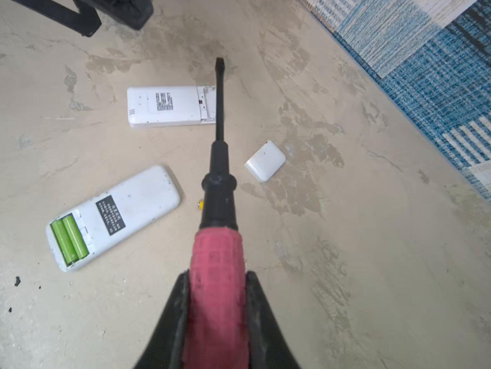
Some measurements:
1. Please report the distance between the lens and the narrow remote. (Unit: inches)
Roughly 10.4 inches.
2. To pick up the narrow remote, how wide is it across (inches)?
It's about 2.1 inches across.
